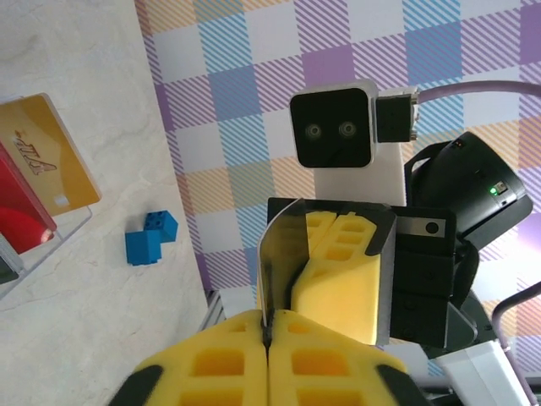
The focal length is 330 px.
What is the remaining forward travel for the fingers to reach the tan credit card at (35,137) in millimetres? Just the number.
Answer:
156
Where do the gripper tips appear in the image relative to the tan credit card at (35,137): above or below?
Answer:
below
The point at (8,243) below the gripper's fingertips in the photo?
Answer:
no
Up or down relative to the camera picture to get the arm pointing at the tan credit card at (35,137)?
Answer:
up
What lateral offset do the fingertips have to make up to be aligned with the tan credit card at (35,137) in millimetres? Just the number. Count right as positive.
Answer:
-159
